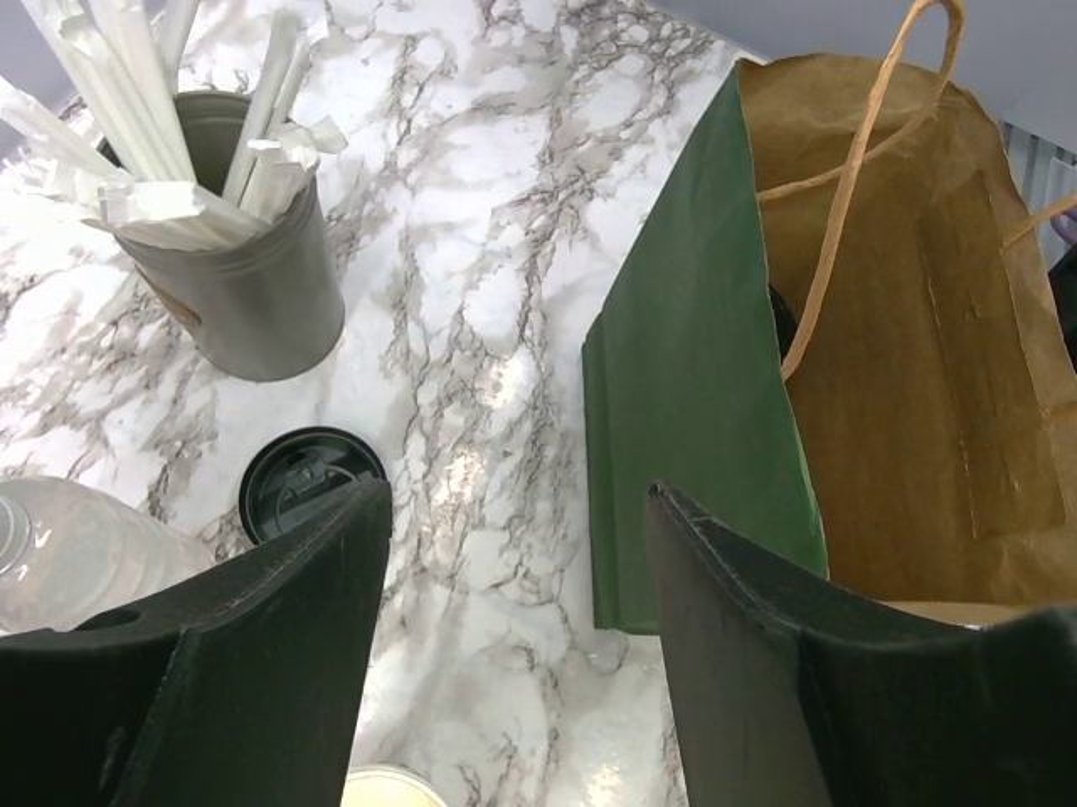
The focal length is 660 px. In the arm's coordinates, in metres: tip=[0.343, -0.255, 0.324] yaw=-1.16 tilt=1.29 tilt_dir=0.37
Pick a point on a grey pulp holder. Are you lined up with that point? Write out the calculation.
Grey pulp holder: pixel (259, 303)
Going straight down, the gripper lands at: (462, 626)
Error right in the picture ≈ -0.128 m
Error up in the picture ≈ 0.165 m
Picture right, in the arm's axes = (cos(yaw), sin(yaw)) = (cos(-1.16), sin(-1.16)) = (0.399, -0.917)
Picture up, in the arm's axes = (-sin(yaw), cos(yaw)) = (0.917, 0.399)
Move = error right · picture right + error up · picture up = -0.128 · (0.399, -0.917) + 0.165 · (0.917, 0.399) = (0.100, 0.183) m
New position = tip + move = (0.343, -0.255) + (0.100, 0.183) = (0.443, -0.072) m
Distance to move = √(0.100² + 0.183²) = 0.209 m
Lined up (within 0.02 m)? 0.209 ≥ 0.02, so no
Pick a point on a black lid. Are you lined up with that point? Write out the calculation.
Black lid: pixel (312, 466)
Going straight down, the gripper lands at: (462, 626)
Error right in the picture ≈ -0.105 m
Error up in the picture ≈ 0.099 m
Picture right, in the arm's axes = (cos(yaw), sin(yaw)) = (cos(-1.16), sin(-1.16)) = (0.399, -0.917)
Picture up, in the arm's axes = (-sin(yaw), cos(yaw)) = (0.917, 0.399)
Move = error right · picture right + error up · picture up = -0.105 · (0.399, -0.917) + 0.099 · (0.917, 0.399) = (0.049, 0.136) m
New position = tip + move = (0.343, -0.255) + (0.049, 0.136) = (0.392, -0.119) m
Distance to move = √(0.049² + 0.136²) = 0.145 m
Lined up (within 0.02 m)? 0.145 ≥ 0.02, so no
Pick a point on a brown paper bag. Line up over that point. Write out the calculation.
Brown paper bag: pixel (933, 385)
Going straight down, the gripper lands at: (462, 626)
Error right in the picture ≈ 0.197 m
Error up in the picture ≈ 0.084 m
Picture right, in the arm's axes = (cos(yaw), sin(yaw)) = (cos(-1.16), sin(-1.16)) = (0.399, -0.917)
Picture up, in the arm's axes = (-sin(yaw), cos(yaw)) = (0.917, 0.399)
Move = error right · picture right + error up · picture up = 0.197 · (0.399, -0.917) + 0.084 · (0.917, 0.399) = (0.156, -0.147) m
New position = tip + move = (0.343, -0.255) + (0.156, -0.147) = (0.499, -0.402) m
Distance to move = √(0.156² + (-0.147)²) = 0.214 m
Lined up before the move (within 0.02 m)? 0.214 ≥ 0.02, so no
